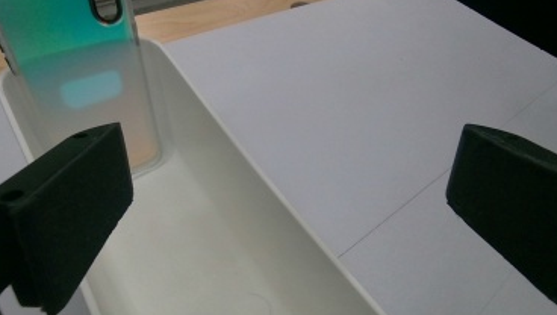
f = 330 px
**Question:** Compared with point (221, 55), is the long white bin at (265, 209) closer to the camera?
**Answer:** Yep.

